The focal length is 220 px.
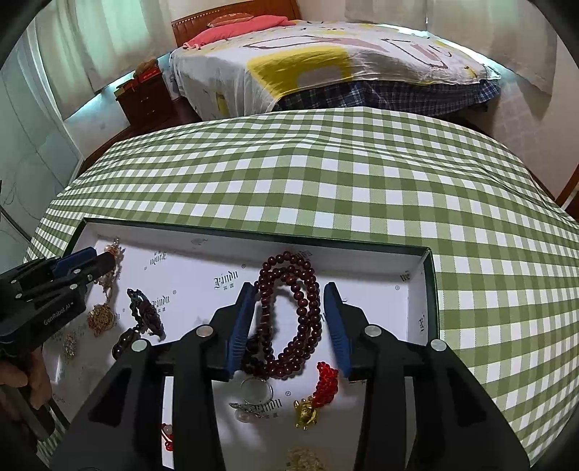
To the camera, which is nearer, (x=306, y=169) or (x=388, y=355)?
(x=388, y=355)

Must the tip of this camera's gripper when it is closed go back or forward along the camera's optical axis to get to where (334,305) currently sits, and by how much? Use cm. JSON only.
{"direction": "back", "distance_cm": 3.3}

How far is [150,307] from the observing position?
13.7 centimetres

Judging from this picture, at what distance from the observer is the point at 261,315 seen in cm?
13.1

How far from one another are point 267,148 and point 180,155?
0.134m

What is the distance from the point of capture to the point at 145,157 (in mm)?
284

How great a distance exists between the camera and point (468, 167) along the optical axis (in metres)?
0.206

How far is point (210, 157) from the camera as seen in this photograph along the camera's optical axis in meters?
0.242

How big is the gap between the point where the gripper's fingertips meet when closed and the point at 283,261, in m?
0.022

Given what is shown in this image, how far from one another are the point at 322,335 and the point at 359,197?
114 mm

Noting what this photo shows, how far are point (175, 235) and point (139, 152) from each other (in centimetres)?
26.2

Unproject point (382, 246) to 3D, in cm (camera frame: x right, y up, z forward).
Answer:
(5.2, -0.7, 11.7)

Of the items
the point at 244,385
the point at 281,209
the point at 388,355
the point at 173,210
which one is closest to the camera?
the point at 388,355

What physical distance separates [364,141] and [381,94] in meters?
0.320

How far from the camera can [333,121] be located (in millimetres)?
282

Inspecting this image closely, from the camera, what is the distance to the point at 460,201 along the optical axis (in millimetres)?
158

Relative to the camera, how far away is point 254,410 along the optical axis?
100 mm

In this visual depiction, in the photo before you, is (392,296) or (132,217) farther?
(132,217)

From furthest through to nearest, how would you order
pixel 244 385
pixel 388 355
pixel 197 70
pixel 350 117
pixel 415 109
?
pixel 197 70, pixel 415 109, pixel 350 117, pixel 244 385, pixel 388 355

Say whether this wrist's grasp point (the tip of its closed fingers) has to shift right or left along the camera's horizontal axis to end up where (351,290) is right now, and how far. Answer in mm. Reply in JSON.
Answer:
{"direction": "right", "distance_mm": 39}

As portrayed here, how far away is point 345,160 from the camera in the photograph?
197mm

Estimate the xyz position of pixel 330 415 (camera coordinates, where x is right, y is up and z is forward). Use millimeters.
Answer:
(24, -104, 95)

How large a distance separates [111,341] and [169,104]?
6.892 ft

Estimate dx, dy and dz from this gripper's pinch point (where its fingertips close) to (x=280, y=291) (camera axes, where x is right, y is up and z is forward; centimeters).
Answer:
(-0.7, -0.1, 1.3)

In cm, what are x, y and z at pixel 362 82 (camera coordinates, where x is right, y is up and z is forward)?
(16.2, 33.5, 39.5)

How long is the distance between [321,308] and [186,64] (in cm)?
123.6

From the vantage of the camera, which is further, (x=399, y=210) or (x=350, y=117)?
(x=350, y=117)
